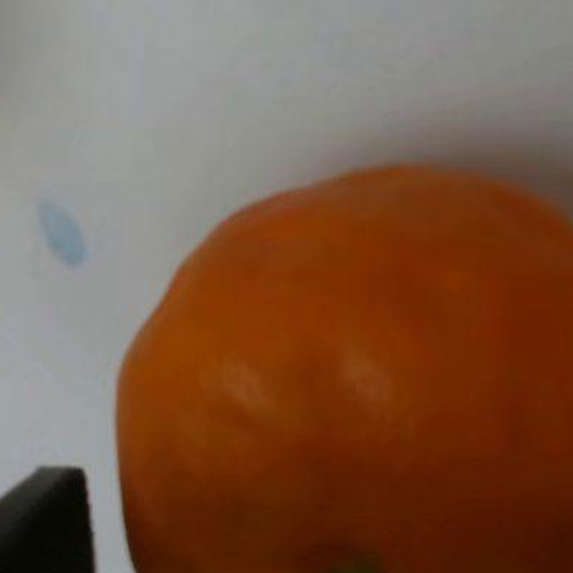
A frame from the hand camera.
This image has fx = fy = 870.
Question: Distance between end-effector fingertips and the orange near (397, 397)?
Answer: 3.9 cm

